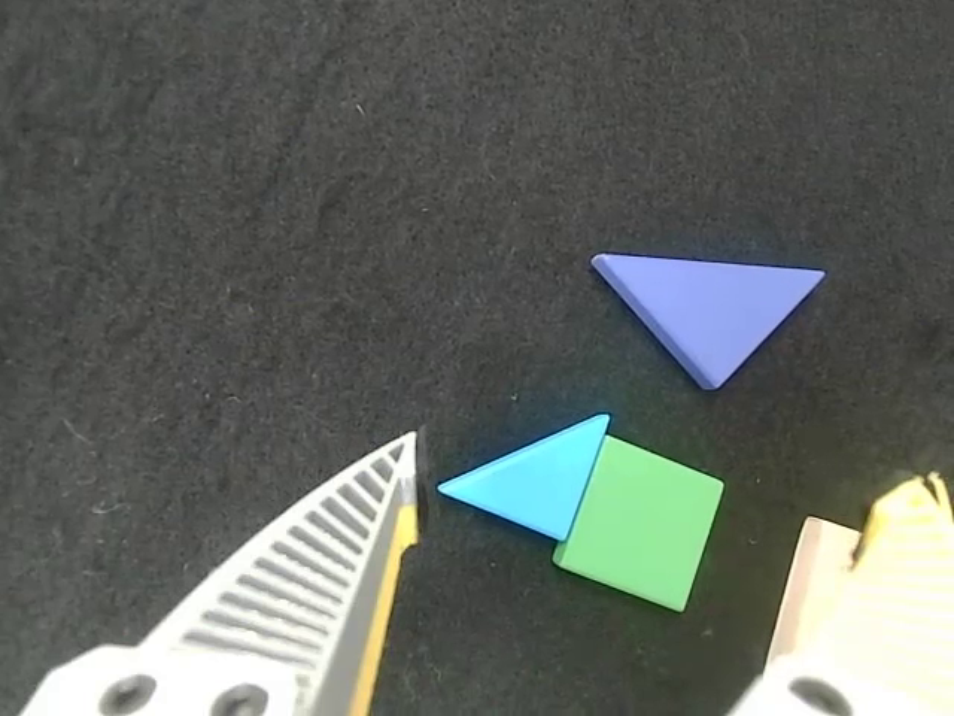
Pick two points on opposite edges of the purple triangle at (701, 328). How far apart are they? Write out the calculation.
Physical size ≈ 3.2 cm
Opposite edges: (698, 383), (707, 261)
Size in the image = √((707 - 698)² + (383 - 261)²) = 122 px
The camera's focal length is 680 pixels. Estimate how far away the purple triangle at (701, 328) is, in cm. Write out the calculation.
Depth = focal length × physical size / size in the image = 680 × 3.2 / 122 = 17.8 cm
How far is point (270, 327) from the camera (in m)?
0.17
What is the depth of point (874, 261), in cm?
19.5
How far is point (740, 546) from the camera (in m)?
0.18
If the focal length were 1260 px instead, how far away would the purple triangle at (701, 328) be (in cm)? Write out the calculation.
Depth = focal length × physical size / size in the image = 1260 × 3.2 / 122 = 33.0 cm
